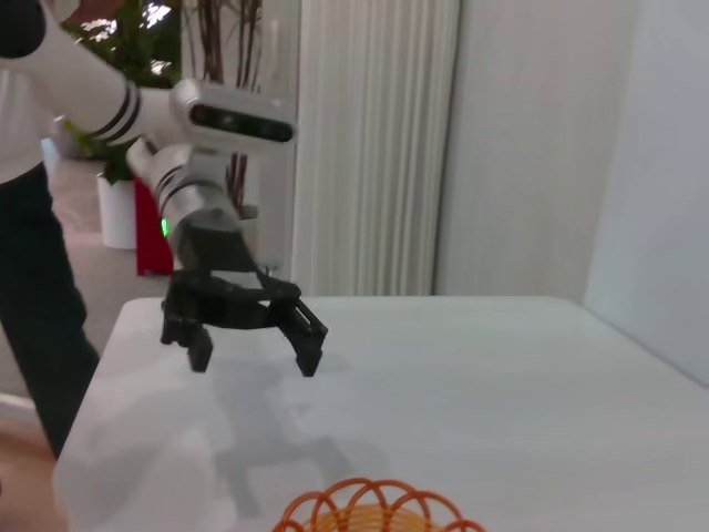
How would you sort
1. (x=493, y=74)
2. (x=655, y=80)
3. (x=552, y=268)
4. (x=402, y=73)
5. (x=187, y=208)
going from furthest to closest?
1. (x=402, y=73)
2. (x=493, y=74)
3. (x=552, y=268)
4. (x=655, y=80)
5. (x=187, y=208)

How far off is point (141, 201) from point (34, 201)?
2049mm

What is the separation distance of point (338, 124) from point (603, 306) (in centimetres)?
127.6

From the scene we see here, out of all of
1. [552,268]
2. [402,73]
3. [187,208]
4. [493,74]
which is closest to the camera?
[187,208]

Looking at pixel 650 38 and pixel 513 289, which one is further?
pixel 513 289

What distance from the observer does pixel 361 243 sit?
6.817 ft

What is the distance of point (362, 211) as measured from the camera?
6.698 feet

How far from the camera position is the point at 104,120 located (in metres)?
0.526

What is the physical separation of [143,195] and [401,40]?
1792 mm

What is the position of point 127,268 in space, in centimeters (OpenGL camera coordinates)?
(-114.7, -0.6, -331.5)

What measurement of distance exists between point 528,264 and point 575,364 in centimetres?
69.7

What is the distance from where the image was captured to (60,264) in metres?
1.287

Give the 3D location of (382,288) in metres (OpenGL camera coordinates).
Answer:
(0.068, -0.067, -2.119)

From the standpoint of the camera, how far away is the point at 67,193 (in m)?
4.860

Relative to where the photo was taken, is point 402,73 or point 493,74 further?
point 402,73

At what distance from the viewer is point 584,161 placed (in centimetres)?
116.3

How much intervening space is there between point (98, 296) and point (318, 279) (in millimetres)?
1266

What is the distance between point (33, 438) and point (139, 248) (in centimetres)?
156.1

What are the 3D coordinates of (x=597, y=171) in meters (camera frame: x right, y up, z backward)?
(0.391, 0.160, -1.118)

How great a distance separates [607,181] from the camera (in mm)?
837

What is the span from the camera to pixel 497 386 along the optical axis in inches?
25.42

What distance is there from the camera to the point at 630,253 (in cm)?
79.0

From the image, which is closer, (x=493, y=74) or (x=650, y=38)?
(x=650, y=38)
